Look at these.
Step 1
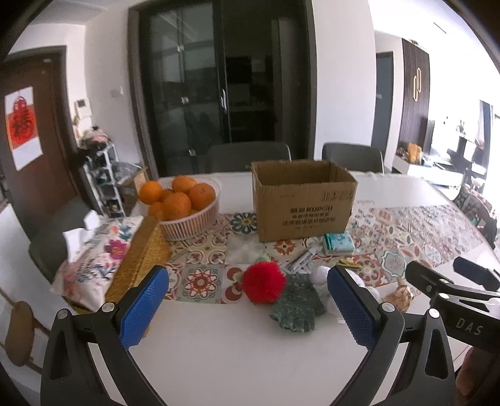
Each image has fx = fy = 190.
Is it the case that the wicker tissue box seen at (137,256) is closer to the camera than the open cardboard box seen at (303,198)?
yes
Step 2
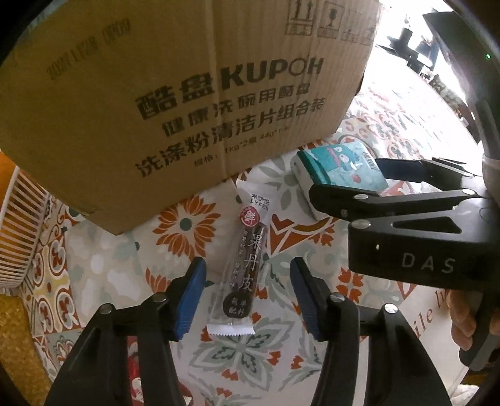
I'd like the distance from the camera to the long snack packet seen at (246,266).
approx. 11.6 cm
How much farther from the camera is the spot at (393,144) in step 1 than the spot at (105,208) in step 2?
211.9 cm
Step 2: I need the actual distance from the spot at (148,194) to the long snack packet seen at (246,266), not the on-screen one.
approx. 7.7 cm
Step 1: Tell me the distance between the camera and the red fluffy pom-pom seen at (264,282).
approx. 29.4 cm
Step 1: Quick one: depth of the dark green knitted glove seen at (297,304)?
approx. 28.9 cm
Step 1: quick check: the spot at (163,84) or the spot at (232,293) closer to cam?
the spot at (232,293)
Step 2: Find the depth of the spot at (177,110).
approx. 7.3 cm
